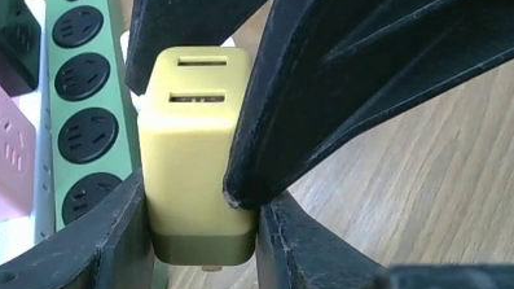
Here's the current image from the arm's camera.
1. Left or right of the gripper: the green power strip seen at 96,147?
left
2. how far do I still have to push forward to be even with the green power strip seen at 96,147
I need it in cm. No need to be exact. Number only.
9
